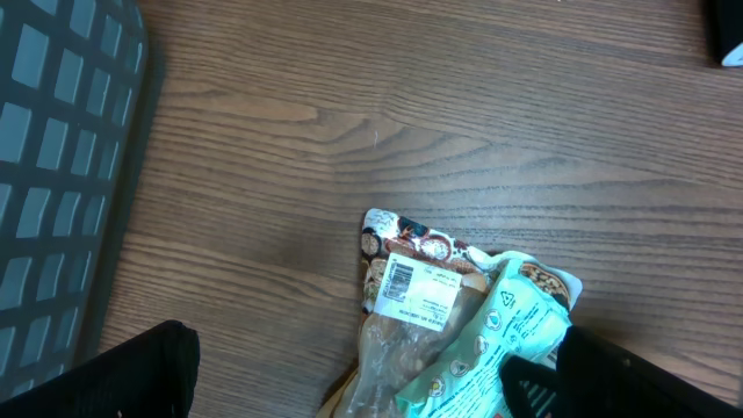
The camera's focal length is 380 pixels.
lateral gap from the jaws to the mint-green packet near [517, 326]: Right 9 centimeters.
hand lateral shift for the white barcode label near [419, 286]: Right 3 centimeters.
fingertip plane to the mint-green packet near [517, 326]: 10 centimeters.
the white barcode label near [419, 286] ahead of fingertips along the tool axis: 12 centimeters.
